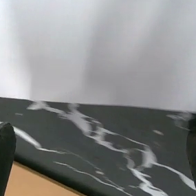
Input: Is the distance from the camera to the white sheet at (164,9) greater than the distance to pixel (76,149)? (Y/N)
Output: N.
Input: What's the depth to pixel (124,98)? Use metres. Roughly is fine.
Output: 0.15 m.
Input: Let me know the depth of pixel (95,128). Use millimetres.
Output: 170 mm.
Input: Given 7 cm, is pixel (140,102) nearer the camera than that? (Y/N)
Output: N.
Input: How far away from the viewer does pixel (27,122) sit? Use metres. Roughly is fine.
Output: 0.19 m.
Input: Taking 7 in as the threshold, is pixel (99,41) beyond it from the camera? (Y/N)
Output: N.
